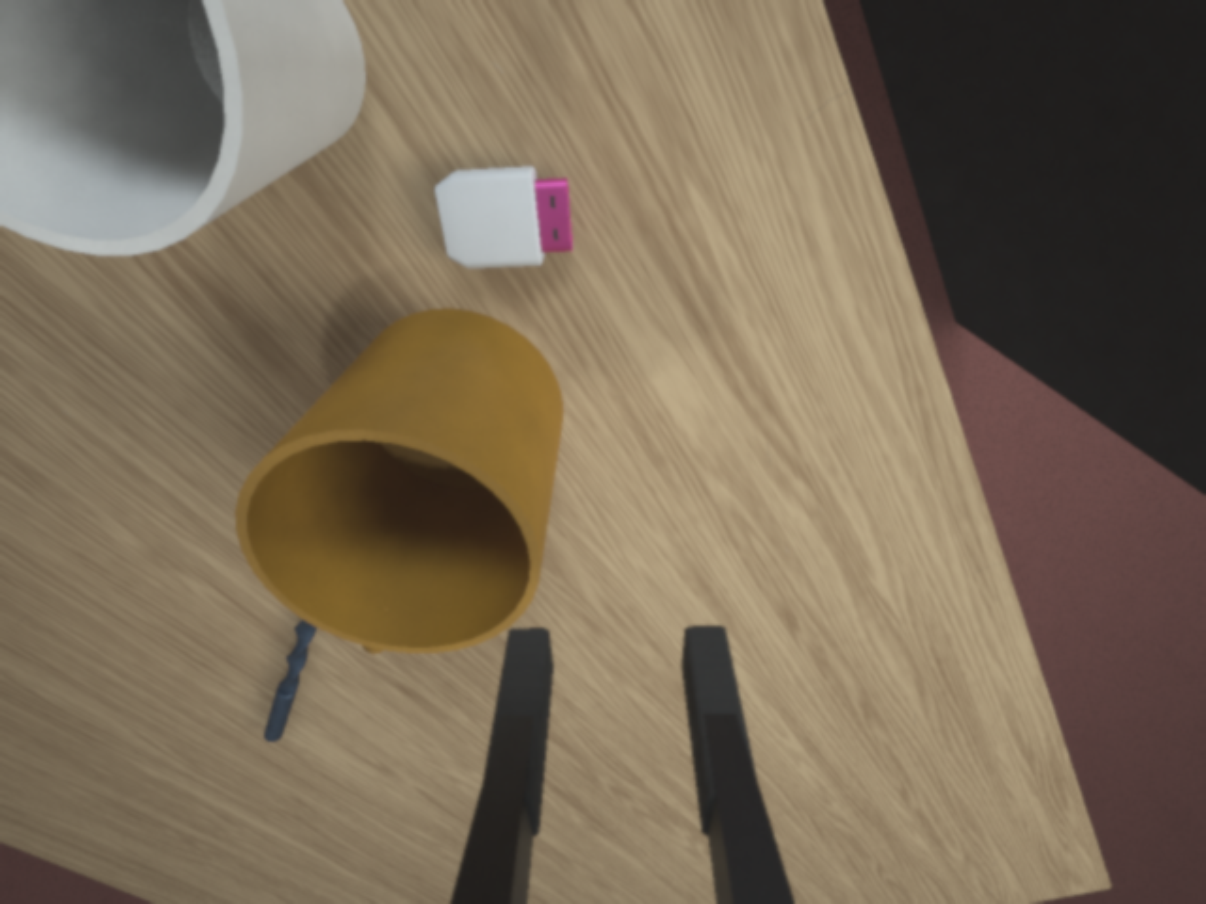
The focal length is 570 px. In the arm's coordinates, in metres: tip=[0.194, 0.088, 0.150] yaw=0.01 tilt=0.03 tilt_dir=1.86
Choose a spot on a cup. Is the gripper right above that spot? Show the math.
Cup: pixel (155, 112)
Going straight down, the gripper lands at: (615, 402)
Gap right in the image: about -0.123 m
Gap up in the image: about 0.107 m
Image right, in the arm's axes = (cos(yaw), sin(yaw)) = (cos(0.01), sin(0.01)) = (1.000, 0.010)
Image up, in the arm's axes = (-sin(yaw), cos(yaw)) = (-0.010, 1.000)
Move = gap right * image right + gap up * image up = -0.123 * (1.000, 0.010) + 0.107 * (-0.010, 1.000) = (-0.124, 0.106) m
Goal = tip + move = (0.194, 0.088) + (-0.124, 0.106) = (0.070, 0.194) m
Distance to move = sqrt((-0.124)^2 + 0.106^2) = 0.163 m
Lined up (within 0.02 m)? 0.163 >= 0.02, so no
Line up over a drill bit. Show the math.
Drill bit: pixel (289, 682)
Going straight down, the gripper lands at: (615, 402)
Gap right in the image: about -0.189 m
Gap up in the image: about -0.173 m
Image right, in the arm's axes = (cos(yaw), sin(yaw)) = (cos(0.01), sin(0.01)) = (1.000, 0.010)
Image up, in the arm's axes = (-sin(yaw), cos(yaw)) = (-0.010, 1.000)
Move = gap right * image right + gap up * image up = -0.189 * (1.000, 0.010) + (-0.173) * (-0.010, 1.000) = (-0.187, -0.175) m
Goal = tip + move = (0.194, 0.088) + (-0.187, -0.175) = (0.007, -0.087) m
Distance to move = sqrt((-0.187)^2 + (-0.175)^2) = 0.256 m
Already lined up (within 0.02 m)? 0.256 >= 0.02, so no
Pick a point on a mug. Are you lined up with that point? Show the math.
Mug: pixel (411, 511)
Going straight down, the gripper lands at: (615, 402)
Gap right in the image: about -0.084 m
Gap up in the image: about -0.035 m
Image right, in the arm's axes = (cos(yaw), sin(yaw)) = (cos(0.01), sin(0.01)) = (1.000, 0.010)
Image up, in the arm's axes = (-sin(yaw), cos(yaw)) = (-0.010, 1.000)
Move = gap right * image right + gap up * image up = -0.084 * (1.000, 0.010) + (-0.035) * (-0.010, 1.000) = (-0.084, -0.036) m
Goal = tip + move = (0.194, 0.088) + (-0.084, -0.036) = (0.110, 0.052) m
Distance to move = sqrt((-0.084)^2 + (-0.036)^2) = 0.091 m
Lined up (within 0.02 m)? 0.091 >= 0.02, so no
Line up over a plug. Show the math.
Plug: pixel (504, 217)
Going straight down, the gripper lands at: (615, 402)
Gap right in the image: about -0.035 m
Gap up in the image: about 0.074 m
Image right, in the arm's axes = (cos(yaw), sin(yaw)) = (cos(0.01), sin(0.01)) = (1.000, 0.010)
Image up, in the arm's axes = (-sin(yaw), cos(yaw)) = (-0.010, 1.000)
Move = gap right * image right + gap up * image up = -0.035 * (1.000, 0.010) + 0.074 * (-0.010, 1.000) = (-0.036, 0.074) m
Goal = tip + move = (0.194, 0.088) + (-0.036, 0.074) = (0.158, 0.162) m
Distance to move = sqrt((-0.036)^2 + 0.074^2) = 0.082 m
Already lined up (within 0.02 m)? 0.082 >= 0.02, so no
